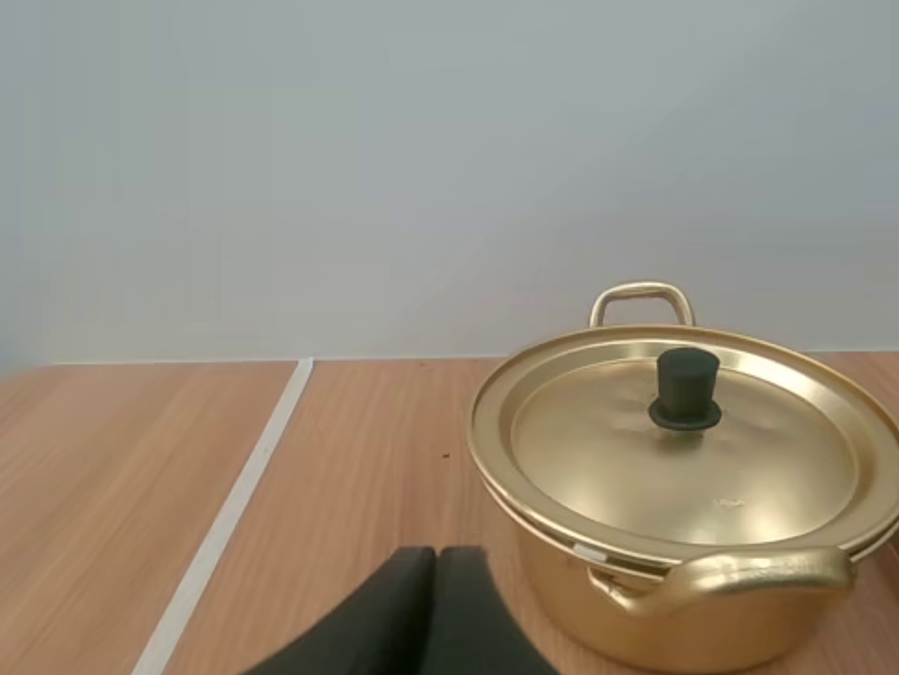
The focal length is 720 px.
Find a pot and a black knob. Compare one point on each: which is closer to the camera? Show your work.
Pot: pixel (696, 540), depth ≈ 23.4 cm
Black knob: pixel (687, 389), depth ≈ 27.0 cm
Compare the depths: 23.4 < 27.0
Closer to the camera: pot
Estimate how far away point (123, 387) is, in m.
0.472
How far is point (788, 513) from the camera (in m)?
0.243
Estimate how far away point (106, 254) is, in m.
0.463
